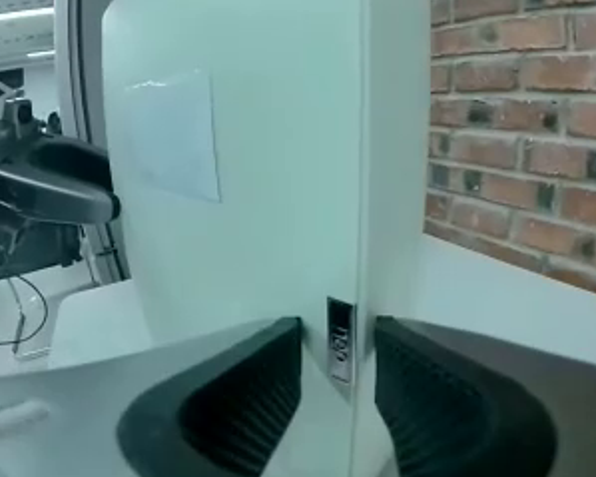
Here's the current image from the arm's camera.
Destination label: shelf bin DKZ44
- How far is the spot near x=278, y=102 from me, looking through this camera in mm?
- 97 millimetres
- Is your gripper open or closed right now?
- Your gripper is partly open, with a gap between its two fingers.
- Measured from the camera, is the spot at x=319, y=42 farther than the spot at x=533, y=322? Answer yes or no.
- No
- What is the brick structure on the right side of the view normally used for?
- It is a wall, normally used to enclose or divide a space.
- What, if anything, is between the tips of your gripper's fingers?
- The edge of a pale upright panel, with a small dark and silver label
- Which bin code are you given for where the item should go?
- DKZ44
